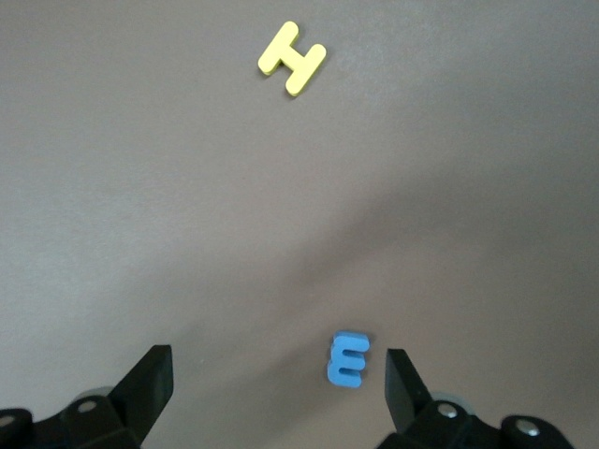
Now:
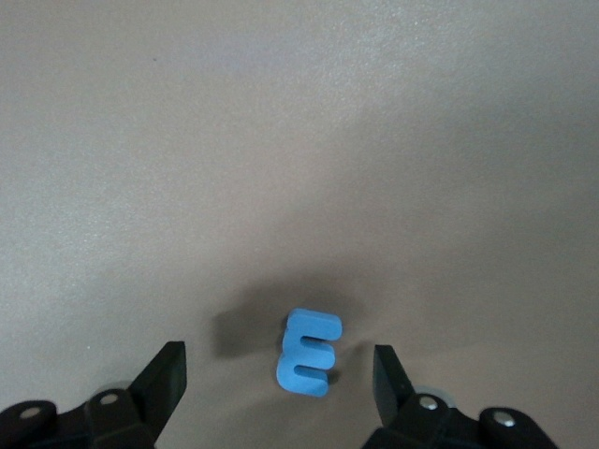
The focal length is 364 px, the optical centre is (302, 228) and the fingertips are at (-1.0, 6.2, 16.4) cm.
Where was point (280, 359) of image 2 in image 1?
[329, 364]
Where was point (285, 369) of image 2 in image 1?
[333, 370]
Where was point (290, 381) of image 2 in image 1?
[336, 378]
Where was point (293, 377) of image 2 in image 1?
[338, 375]
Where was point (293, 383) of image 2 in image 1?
[338, 380]
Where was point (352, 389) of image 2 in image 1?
[378, 382]
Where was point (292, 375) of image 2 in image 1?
[337, 374]
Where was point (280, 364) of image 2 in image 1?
[329, 368]
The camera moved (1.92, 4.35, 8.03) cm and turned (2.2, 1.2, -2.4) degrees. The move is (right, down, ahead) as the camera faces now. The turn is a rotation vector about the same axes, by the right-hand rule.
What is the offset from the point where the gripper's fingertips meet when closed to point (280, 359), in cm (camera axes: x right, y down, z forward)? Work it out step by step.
Match in image 1: (329, 364)
Lens distortion: small
Without the rotation = (329, 364) rotated by (-2.2, -1.2, 2.4) degrees = (316, 381)
Disparity in x = 316 - 280 = 36 px
Pixels from centre = 316 - 302 = 14 px
Depth = (focal length · move right - pixels from centre · move ahead) / disparity = (364 · 1.92 - 14 · 8.03) / 36 = (698.88 - 112.42) / 36 = 586.46 / 36 = 16.3 cm
Right of the camera = (x - centre x) · depth / focal length = (280 - 302) · 16.3 / 364 = -1.0 cm
Down from the camera = (y - centre y) · depth / focal length = (359 - 228) · 16.3 / 364 = 5.9 cm
Offset = (right, down, depth) - fingertips = (-1.0, 5.9, 16.3) - (-1.0, 6.2, 16.4) = (0.0, -0.3, -0.1) cm
Between the fingers? yes
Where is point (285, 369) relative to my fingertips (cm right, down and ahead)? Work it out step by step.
Match in image 1: (333, 370)
Lens distortion: small
Without the rotation = (333, 370) rotated by (-2.2, -1.2, 2.4) degrees = (319, 387)
Disparity in x = 319 - 285 = 34 px
Pixels from centre = 319 - 302 = 17 px
Depth = (focal length · move right - pixels from centre · move ahead) / disparity = (364 · 1.92 - 17 · 8.03) / 34 = (698.88 - 136.51) / 34 = 562.37 / 34 = 16.5 cm
Right of the camera = (x - centre x) · depth / focal length = (285 - 302) · 16.5 / 364 = -0.8 cm
Down from the camera = (y - centre y) · depth / focal length = (369 - 228) · 16.5 / 364 = 6.4 cm
Offset = (right, down, depth) - fingertips = (-0.8, 6.4, 16.5) - (-1.0, 6.2, 16.4) = (0.2, 0.2, 0.1) cm
Between the fingers? yes
